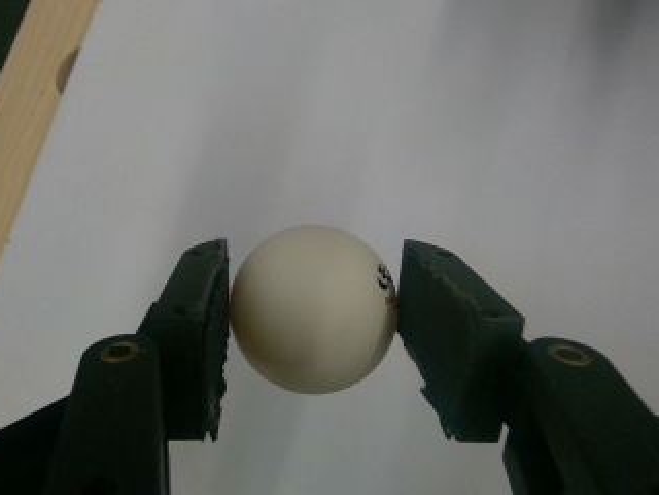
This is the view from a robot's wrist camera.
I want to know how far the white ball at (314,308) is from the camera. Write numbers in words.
eight centimetres

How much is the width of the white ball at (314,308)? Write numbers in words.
three centimetres

